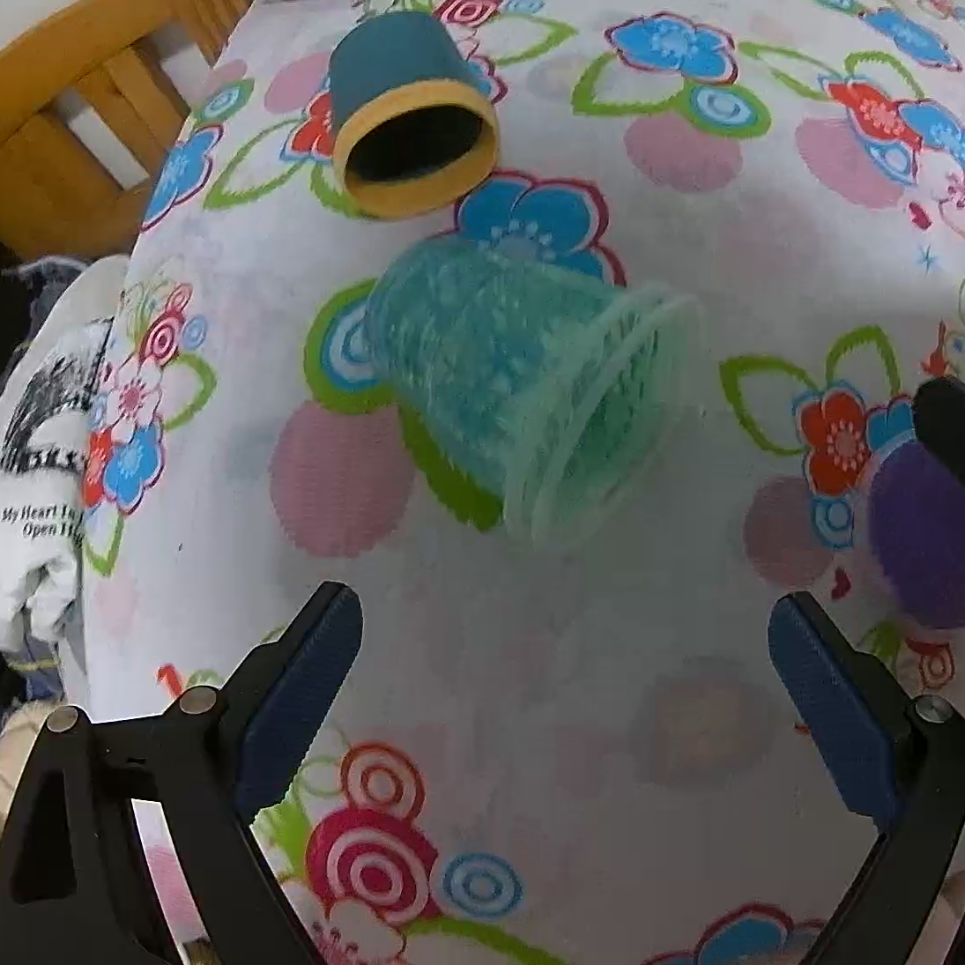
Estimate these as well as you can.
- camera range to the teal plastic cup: 11.3 centimeters
